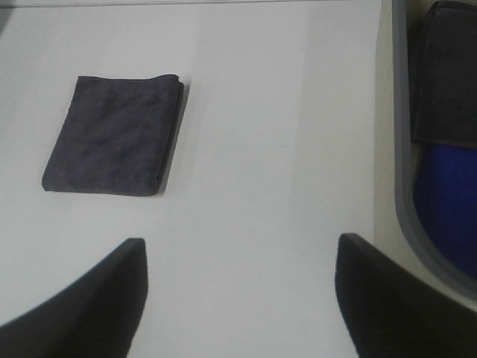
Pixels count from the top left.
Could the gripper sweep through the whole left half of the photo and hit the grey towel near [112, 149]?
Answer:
yes
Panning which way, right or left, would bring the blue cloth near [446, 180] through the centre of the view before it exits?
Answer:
right
